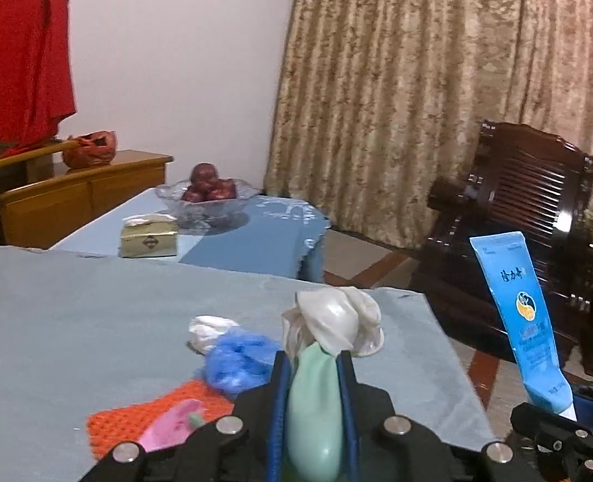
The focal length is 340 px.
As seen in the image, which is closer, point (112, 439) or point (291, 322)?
point (291, 322)

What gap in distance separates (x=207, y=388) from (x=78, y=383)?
0.552ft

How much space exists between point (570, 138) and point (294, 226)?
173.2cm

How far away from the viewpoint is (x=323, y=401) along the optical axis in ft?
0.277

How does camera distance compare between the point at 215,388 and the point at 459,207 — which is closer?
the point at 215,388

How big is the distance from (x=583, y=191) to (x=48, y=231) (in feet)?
8.030

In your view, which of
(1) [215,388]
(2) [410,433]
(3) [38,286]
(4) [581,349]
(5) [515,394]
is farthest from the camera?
(4) [581,349]

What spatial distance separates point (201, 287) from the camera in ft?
1.771

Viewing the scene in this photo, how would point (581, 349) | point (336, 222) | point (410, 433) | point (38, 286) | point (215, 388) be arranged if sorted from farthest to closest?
1. point (336, 222)
2. point (581, 349)
3. point (38, 286)
4. point (215, 388)
5. point (410, 433)

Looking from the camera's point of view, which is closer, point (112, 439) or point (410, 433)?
point (410, 433)

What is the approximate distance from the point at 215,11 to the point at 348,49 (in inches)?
37.25

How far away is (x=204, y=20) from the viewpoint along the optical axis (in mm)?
1752

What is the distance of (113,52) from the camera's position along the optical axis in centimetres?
137.5

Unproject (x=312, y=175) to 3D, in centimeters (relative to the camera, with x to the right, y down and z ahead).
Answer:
(11.6, -49.2, 250.2)

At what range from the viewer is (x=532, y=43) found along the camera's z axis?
4.437 feet

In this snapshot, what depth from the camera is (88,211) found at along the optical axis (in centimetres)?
118.5

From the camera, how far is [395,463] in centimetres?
6.1

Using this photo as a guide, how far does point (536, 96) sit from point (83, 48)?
239.8 centimetres

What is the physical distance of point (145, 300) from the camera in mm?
492

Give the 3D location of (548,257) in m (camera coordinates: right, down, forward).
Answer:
(1.305, 0.043, 1.401)

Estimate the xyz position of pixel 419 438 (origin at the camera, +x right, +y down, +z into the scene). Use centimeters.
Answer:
(2.8, 4.4, 6.4)

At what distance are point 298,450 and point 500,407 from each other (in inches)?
48.07

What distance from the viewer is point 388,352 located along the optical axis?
0.423 metres
